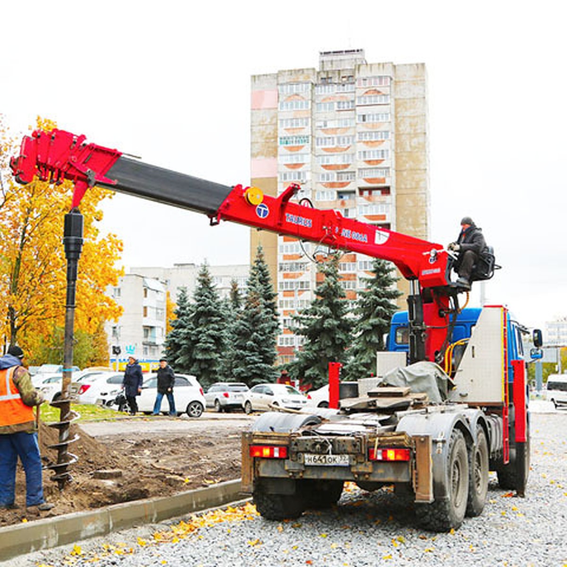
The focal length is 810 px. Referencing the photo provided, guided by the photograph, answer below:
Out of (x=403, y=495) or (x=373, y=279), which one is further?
(x=373, y=279)

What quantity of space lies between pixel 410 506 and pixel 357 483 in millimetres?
1800

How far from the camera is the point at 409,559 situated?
754 centimetres

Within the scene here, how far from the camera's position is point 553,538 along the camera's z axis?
8.54m

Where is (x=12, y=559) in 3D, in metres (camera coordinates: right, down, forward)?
(-2.36, 2.40, 7.05)

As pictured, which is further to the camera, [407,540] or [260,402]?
[260,402]

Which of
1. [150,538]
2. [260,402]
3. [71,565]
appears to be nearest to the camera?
[71,565]

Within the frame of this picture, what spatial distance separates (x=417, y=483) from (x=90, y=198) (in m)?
24.4

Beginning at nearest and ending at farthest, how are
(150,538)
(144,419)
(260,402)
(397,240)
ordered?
1. (150,538)
2. (397,240)
3. (144,419)
4. (260,402)

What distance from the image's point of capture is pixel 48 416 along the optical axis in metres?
23.1

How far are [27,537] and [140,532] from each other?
5.06 ft

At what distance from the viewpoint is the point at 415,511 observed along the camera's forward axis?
8.98 metres

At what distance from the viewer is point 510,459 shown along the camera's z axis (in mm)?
11508

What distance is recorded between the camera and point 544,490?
12.2 meters

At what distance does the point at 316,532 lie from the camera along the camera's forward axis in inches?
346

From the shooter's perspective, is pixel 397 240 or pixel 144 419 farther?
pixel 144 419

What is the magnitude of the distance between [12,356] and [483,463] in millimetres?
5636

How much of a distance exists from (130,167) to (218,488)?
13.9ft

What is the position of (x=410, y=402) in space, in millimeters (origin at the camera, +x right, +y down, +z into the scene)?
(1505, 1415, 9625)

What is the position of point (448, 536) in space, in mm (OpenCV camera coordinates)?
(1710, 2628, 8430)

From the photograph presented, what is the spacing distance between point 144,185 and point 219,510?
13.6 ft

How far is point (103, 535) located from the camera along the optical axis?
26.7 ft

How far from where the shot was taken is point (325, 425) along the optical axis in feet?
29.3
